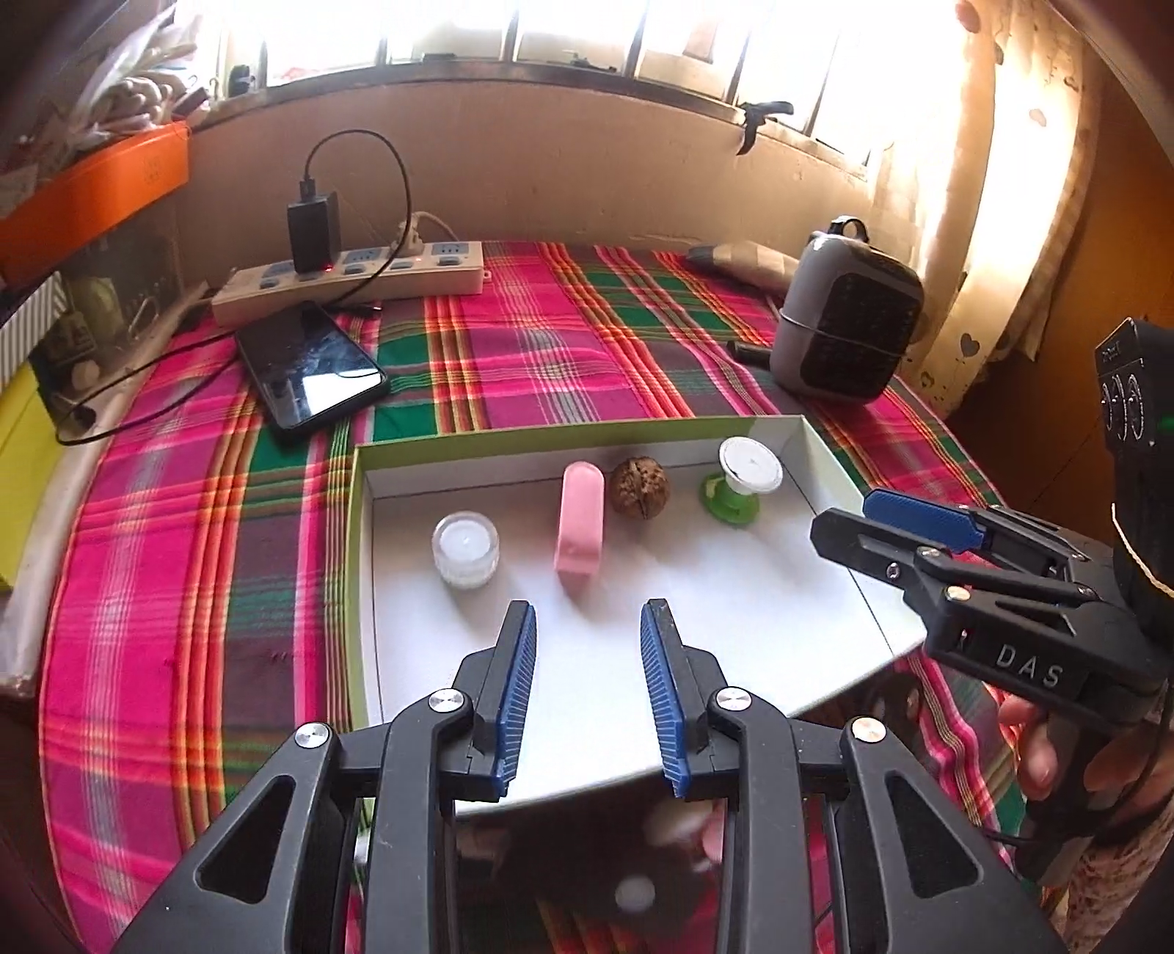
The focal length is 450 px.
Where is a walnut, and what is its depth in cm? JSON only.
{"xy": [637, 485], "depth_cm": 20.3}
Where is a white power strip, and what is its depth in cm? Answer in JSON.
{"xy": [446, 266], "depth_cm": 32.4}
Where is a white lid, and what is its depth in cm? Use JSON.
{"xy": [752, 468], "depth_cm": 20.8}
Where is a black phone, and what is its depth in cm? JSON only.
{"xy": [312, 376], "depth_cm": 23.7}
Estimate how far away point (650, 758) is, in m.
0.146
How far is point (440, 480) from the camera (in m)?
0.202
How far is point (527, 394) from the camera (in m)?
0.266
